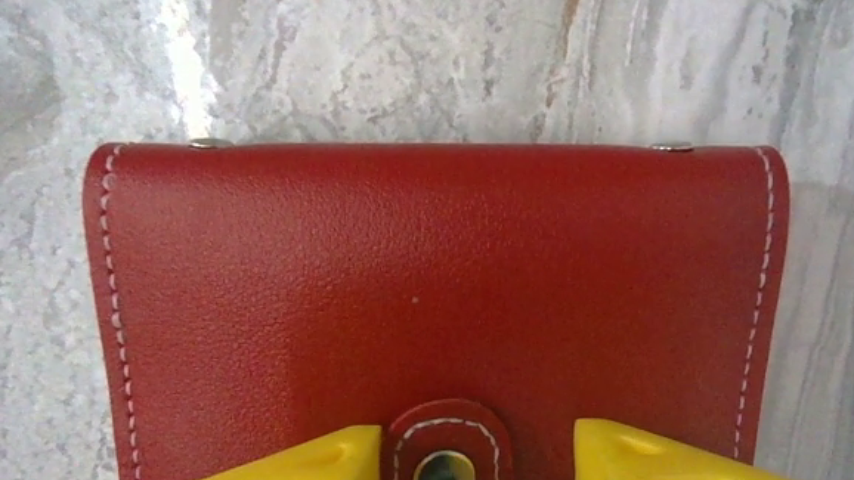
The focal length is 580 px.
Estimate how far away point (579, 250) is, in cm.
8.4
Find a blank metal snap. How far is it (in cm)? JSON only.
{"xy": [445, 477], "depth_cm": 8.7}
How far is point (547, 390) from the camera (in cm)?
8.8
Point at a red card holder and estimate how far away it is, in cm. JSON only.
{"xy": [470, 300], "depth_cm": 8.4}
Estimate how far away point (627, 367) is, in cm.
8.8
